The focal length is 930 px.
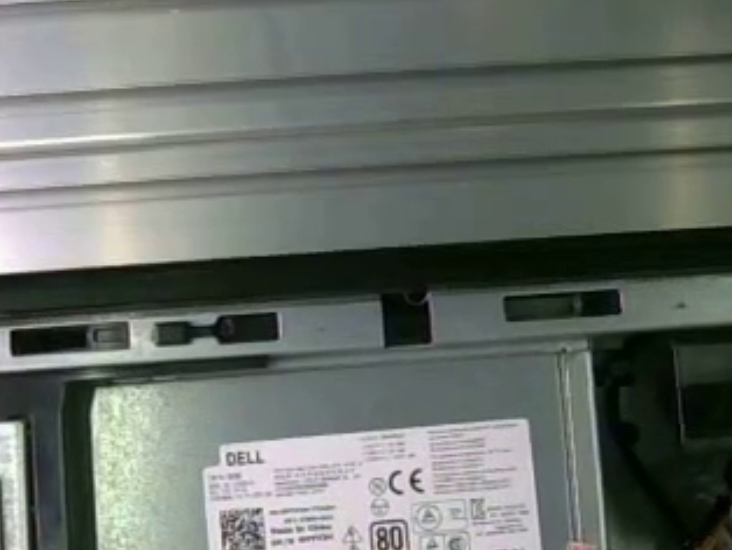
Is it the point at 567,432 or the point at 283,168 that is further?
the point at 283,168

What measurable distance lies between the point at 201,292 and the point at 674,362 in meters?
0.11

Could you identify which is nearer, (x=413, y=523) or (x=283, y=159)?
(x=413, y=523)

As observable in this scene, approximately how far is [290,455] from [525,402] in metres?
0.06

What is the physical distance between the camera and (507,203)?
0.39 m

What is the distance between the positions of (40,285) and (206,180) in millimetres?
187

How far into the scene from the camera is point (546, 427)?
21.5cm

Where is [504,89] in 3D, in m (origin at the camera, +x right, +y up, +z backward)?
(0.058, 0.076, -0.400)

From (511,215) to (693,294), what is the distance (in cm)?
18.0

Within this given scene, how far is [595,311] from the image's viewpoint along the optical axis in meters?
0.21

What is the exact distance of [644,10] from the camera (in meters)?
0.41

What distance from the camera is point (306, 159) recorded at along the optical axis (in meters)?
0.39

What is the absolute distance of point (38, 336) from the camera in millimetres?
207

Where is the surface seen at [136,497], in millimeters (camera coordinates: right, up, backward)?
(-53, -52, -209)

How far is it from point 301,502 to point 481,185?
0.21m

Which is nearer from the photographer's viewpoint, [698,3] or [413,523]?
[413,523]

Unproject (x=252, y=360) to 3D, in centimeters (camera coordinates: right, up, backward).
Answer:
(-2.6, -2.0, -21.0)

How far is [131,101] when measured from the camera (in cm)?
39.5

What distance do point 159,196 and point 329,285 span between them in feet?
0.65

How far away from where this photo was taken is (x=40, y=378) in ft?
0.68

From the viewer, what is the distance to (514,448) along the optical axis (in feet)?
0.70
